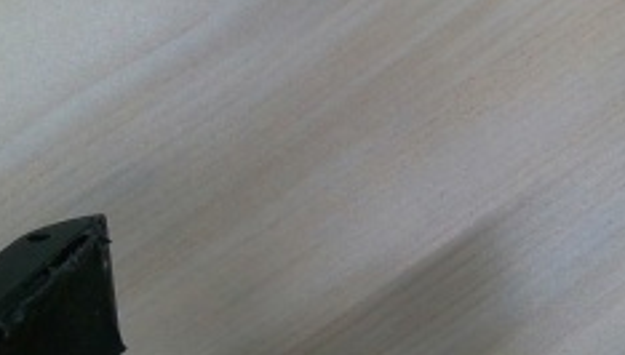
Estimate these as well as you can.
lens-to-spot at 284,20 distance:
5.3 inches
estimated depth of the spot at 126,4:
5.2 inches
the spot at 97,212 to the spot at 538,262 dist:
3.9 inches
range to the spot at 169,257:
5.0 inches
